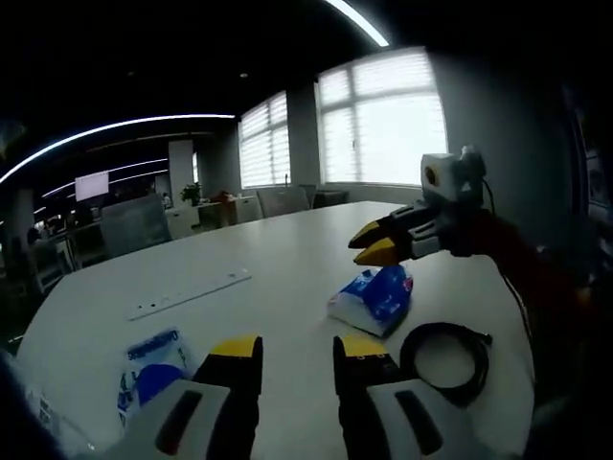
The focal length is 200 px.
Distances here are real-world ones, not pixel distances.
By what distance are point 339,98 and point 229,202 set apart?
95.51 inches

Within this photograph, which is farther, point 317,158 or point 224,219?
point 224,219

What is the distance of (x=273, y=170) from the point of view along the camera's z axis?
3.606 m

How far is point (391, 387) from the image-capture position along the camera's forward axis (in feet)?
0.190

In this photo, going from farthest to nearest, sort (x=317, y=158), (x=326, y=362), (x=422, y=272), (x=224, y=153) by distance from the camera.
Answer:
(x=224, y=153) → (x=317, y=158) → (x=422, y=272) → (x=326, y=362)

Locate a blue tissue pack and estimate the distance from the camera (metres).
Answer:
[374, 295], 0.278 metres

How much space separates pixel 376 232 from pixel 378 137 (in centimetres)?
227.2

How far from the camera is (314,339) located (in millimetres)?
254

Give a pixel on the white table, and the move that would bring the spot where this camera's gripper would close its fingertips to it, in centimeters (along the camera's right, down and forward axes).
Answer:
(288, 259), offset (-3.8, -0.8, 41.5)

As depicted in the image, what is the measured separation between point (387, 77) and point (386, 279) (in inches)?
99.76

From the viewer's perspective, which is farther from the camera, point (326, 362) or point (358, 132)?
point (358, 132)

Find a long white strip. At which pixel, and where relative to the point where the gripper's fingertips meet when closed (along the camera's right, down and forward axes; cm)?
[192,292], offset (-23.4, 5.5, 25.1)

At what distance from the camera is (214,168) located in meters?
5.208

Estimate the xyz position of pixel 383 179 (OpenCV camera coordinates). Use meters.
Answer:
(0.910, -0.724, 2.127)

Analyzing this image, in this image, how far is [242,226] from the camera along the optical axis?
0.972 m

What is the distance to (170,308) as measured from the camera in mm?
317

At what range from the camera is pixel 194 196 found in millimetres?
3274

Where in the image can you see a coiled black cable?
(445, 350)

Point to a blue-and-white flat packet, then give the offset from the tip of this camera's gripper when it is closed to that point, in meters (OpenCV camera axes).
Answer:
(153, 364), offset (-0.184, 0.101, 0.042)

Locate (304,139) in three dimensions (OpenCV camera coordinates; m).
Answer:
(0.001, -1.565, 2.799)

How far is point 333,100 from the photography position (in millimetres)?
2271

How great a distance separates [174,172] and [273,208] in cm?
468.6
